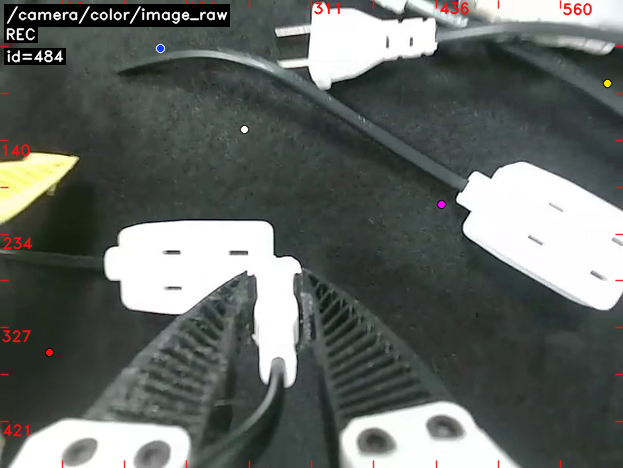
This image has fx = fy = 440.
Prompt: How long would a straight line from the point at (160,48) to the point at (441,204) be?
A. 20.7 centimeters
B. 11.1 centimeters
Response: B

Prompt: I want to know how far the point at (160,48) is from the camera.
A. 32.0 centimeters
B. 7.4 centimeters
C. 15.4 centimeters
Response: C

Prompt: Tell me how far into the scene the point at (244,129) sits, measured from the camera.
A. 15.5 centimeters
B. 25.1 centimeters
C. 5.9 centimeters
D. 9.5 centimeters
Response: A

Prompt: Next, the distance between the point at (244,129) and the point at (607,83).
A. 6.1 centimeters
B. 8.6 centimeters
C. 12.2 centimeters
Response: C

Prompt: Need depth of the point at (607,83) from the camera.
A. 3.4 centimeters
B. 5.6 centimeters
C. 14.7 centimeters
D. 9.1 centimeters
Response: C

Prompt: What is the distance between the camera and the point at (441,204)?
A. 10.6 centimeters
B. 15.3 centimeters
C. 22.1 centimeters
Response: B

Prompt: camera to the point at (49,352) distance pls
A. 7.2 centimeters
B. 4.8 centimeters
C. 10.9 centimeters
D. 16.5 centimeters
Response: D

